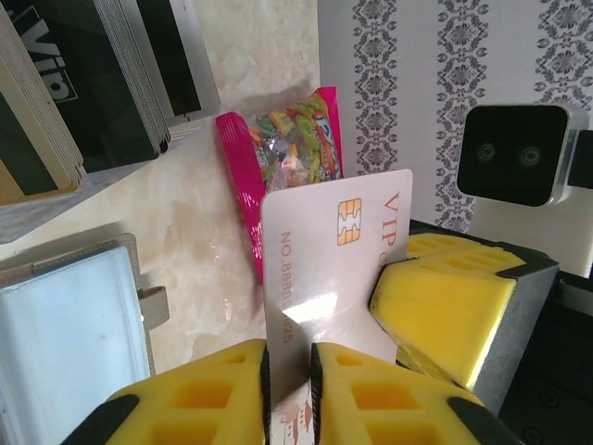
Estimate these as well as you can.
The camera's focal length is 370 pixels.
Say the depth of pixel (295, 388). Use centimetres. 9.3
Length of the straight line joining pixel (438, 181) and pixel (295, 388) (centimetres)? 58.7
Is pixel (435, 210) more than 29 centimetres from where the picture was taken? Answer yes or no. yes
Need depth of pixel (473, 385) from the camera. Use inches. 3.9
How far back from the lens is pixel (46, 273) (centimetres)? 16.4
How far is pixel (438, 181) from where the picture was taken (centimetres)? 61.2
